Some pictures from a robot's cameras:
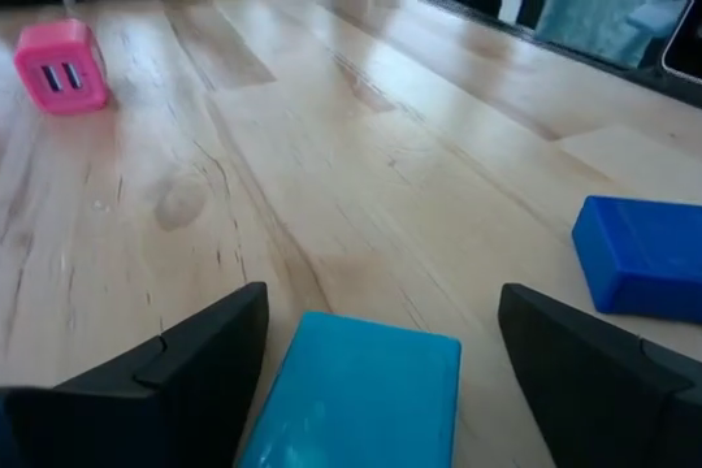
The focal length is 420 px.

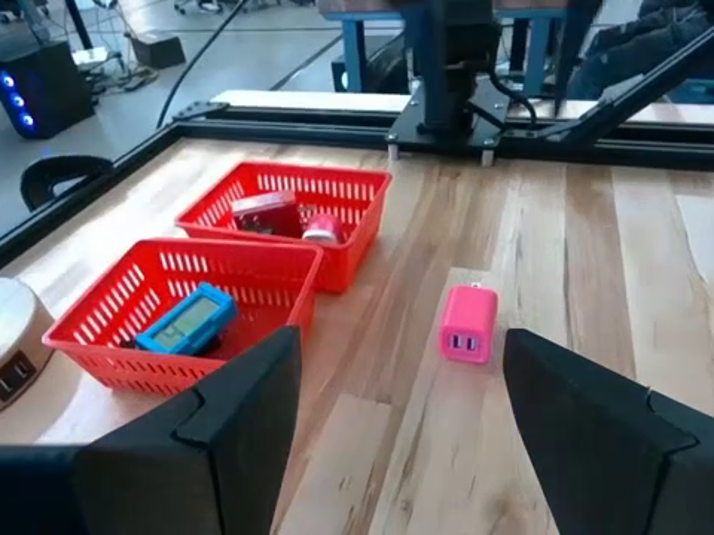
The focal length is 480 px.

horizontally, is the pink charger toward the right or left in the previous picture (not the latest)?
left
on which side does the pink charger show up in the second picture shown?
right
